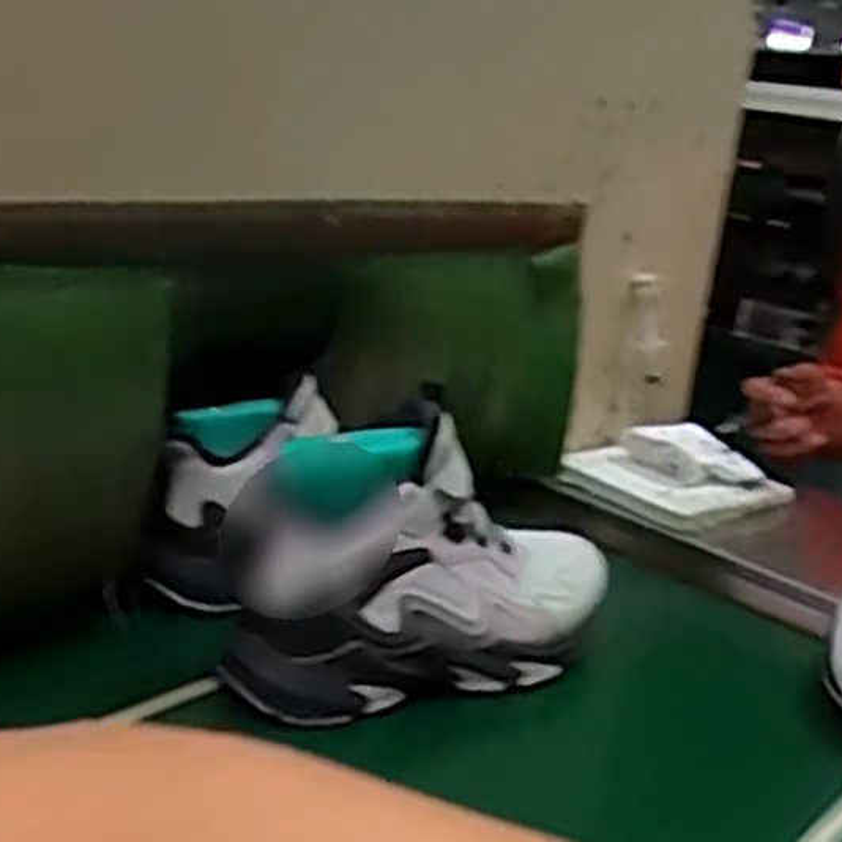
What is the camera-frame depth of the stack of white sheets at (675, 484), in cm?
99.3
